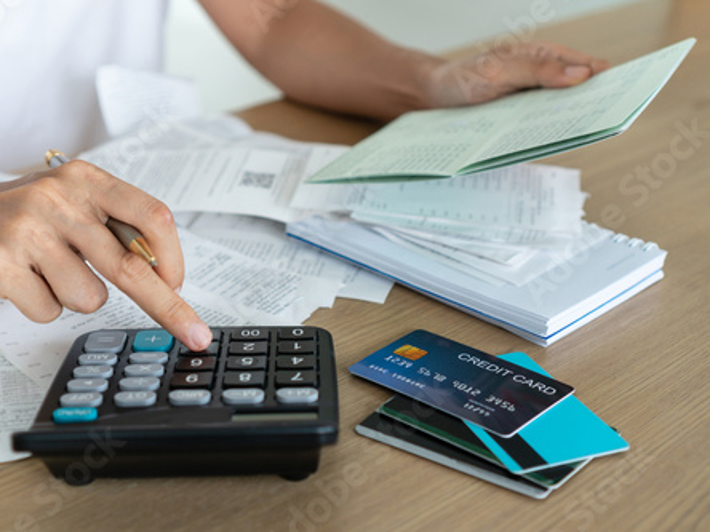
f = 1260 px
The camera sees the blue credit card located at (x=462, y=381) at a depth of 56.5 centimeters.
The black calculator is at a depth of 51.7 centimeters.
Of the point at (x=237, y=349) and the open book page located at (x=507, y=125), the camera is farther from the open book page located at (x=507, y=125).
